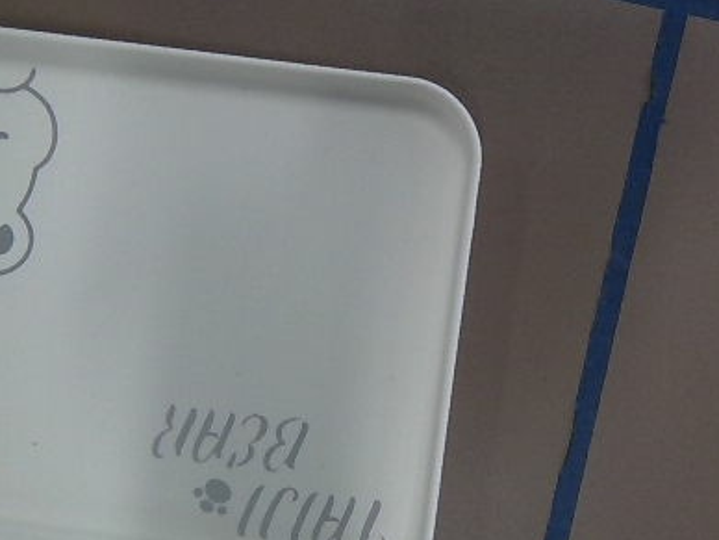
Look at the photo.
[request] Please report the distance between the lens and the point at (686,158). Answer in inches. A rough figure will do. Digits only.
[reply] 14
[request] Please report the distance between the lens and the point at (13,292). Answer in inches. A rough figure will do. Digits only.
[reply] 15
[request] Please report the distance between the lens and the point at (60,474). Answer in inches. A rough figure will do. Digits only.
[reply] 15
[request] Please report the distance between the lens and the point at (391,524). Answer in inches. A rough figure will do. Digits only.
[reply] 14
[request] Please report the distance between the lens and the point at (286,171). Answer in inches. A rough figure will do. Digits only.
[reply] 15
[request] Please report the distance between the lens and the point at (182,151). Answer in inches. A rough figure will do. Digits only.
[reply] 15
